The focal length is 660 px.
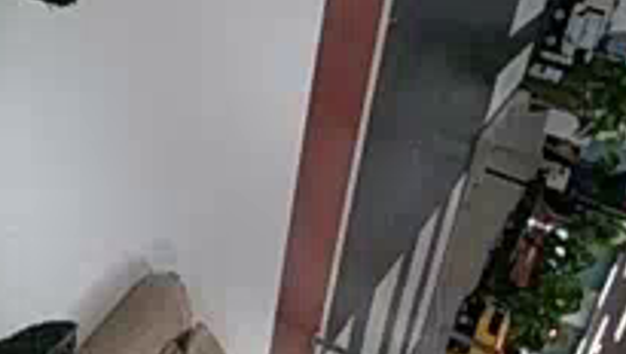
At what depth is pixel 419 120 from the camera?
4.25m

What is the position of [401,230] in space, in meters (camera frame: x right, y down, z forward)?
(0.646, 0.385, 4.781)

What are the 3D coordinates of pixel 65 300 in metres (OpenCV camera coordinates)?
(-0.134, 0.067, 0.366)

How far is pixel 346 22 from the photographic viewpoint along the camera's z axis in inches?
106.43

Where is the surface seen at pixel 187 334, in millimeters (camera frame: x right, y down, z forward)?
(-80, 101, 430)

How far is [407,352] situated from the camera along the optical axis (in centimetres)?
674.1

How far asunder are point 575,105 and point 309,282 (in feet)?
22.45

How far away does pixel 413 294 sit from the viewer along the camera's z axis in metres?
6.08

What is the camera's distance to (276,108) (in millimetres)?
507

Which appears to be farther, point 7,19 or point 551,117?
point 551,117

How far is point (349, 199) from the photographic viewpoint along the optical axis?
349.2 cm

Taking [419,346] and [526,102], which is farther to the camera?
[526,102]

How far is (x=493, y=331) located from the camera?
31.990 ft

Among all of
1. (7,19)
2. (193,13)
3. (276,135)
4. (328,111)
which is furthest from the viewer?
(328,111)

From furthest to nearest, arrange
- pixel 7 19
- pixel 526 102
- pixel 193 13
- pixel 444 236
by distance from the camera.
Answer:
pixel 526 102, pixel 444 236, pixel 193 13, pixel 7 19

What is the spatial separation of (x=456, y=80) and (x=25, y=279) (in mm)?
4745

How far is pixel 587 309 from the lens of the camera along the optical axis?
10.17 m

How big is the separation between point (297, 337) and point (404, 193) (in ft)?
4.72

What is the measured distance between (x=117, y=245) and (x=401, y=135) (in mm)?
3645

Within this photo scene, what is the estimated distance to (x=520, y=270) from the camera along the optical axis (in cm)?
1039.7

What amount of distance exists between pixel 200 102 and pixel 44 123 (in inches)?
4.76

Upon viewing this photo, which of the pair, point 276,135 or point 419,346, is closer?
point 276,135

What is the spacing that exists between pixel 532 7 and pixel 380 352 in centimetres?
403.6
